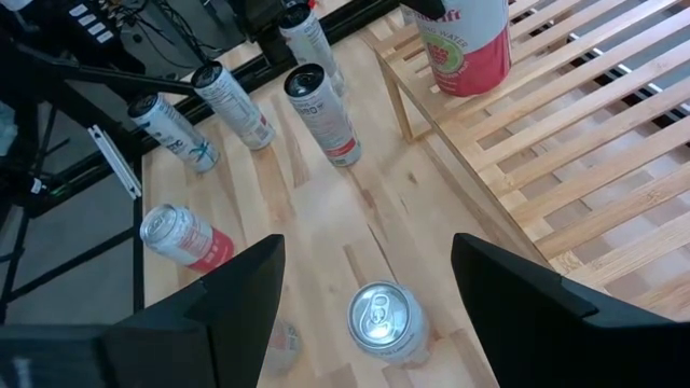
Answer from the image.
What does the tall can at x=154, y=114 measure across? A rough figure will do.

Around 6 centimetres

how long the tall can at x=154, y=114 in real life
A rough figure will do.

Around 16 centimetres

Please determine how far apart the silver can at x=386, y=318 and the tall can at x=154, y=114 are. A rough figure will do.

Around 45 centimetres

